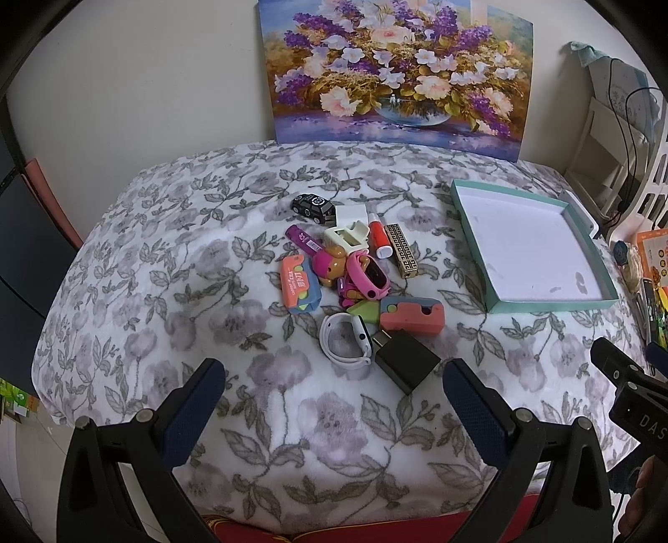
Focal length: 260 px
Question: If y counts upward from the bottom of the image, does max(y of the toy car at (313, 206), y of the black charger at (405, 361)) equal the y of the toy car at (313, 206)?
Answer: yes

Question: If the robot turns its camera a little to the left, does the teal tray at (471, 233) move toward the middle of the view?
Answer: no

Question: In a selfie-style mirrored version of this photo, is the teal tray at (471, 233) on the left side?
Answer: yes

